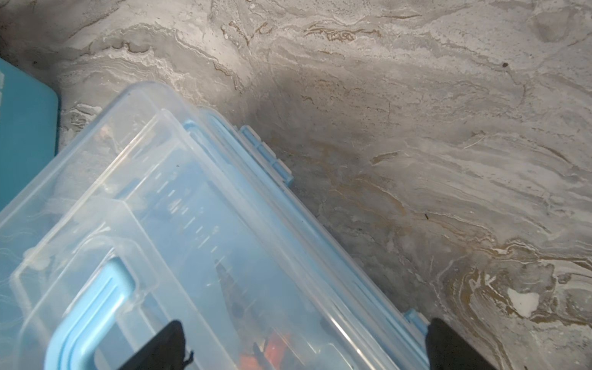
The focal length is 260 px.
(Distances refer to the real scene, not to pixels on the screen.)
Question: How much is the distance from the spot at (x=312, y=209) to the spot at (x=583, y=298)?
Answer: That's roughly 8 inches.

